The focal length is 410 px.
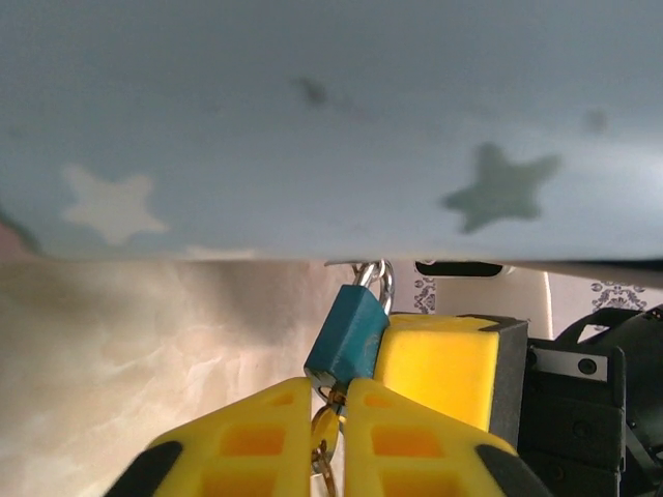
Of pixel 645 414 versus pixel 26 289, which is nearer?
pixel 26 289

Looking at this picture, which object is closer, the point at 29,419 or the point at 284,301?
the point at 29,419

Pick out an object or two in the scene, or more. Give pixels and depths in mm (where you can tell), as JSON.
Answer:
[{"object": "small blue padlock", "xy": [351, 333], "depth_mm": 94}, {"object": "key", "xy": [323, 427], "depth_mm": 91}, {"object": "tin", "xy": [312, 124]}]

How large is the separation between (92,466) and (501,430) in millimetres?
109

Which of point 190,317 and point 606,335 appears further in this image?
point 606,335

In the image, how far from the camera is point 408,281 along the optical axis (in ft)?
2.280

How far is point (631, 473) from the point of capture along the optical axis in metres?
0.192

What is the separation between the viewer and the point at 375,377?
3.91 inches

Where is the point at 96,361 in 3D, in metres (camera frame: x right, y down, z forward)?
(-0.058, 0.028, 0.103)

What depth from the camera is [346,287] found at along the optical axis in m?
0.102

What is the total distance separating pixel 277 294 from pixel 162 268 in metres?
0.094

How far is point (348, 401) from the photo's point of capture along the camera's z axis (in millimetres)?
79

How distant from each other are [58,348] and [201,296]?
0.192 feet

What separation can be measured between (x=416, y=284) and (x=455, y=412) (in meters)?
0.601

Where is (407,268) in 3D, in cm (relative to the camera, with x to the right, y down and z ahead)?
(14.2, 2.9, 69.9)

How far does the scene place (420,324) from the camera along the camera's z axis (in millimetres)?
111

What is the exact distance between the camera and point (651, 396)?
0.601 ft

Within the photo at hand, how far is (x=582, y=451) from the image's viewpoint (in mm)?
133
